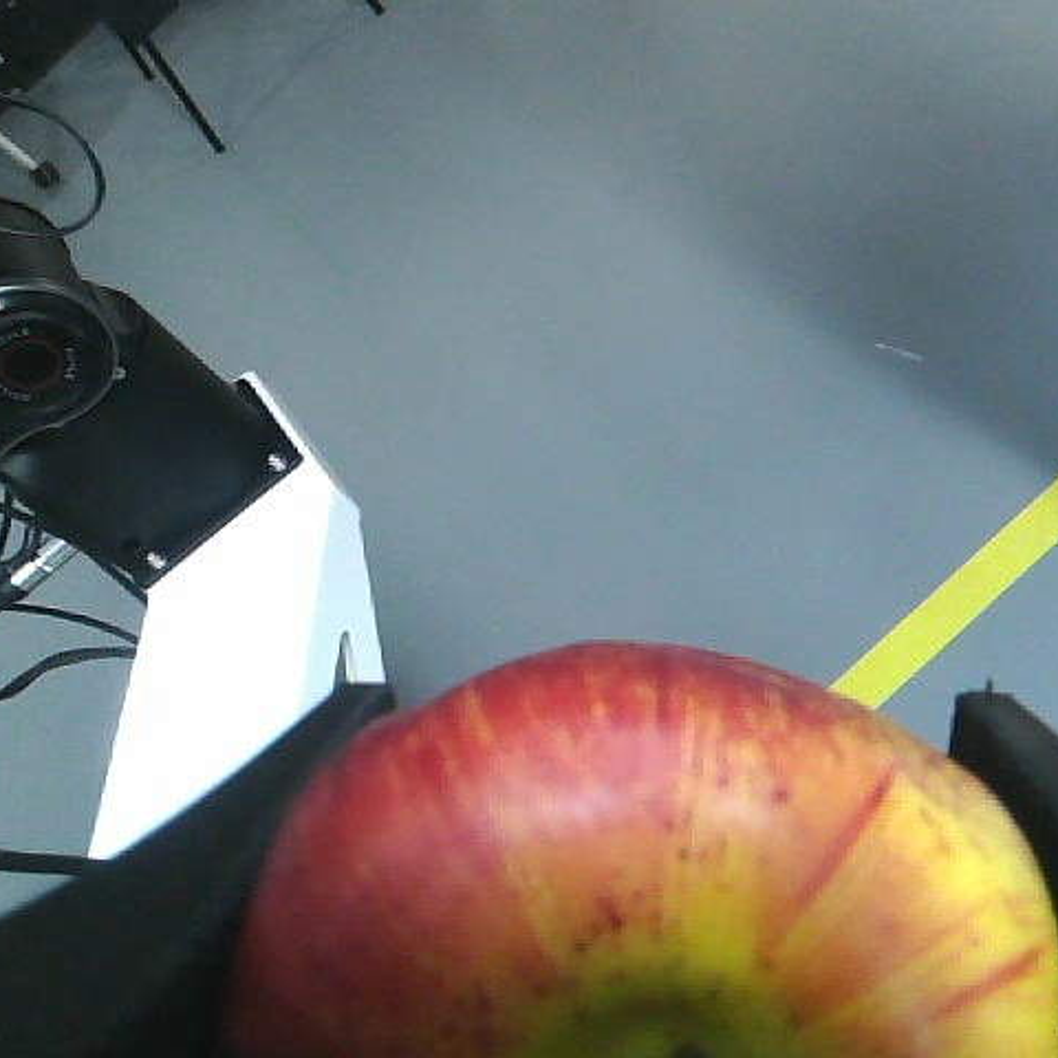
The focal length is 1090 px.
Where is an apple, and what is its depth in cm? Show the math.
Position in the image: (657, 862)
Edge pixels: (272, 850), (1030, 850)
Apparent size = 1030 - 272 = 758 px
Physical size ≈ 6.3 cm
Distance from the camera = focal length · physical size / apparent size = 1090 · 6.3 / 758 = 9.1 cm
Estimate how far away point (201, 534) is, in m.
0.515
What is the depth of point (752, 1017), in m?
0.081
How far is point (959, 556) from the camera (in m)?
1.220
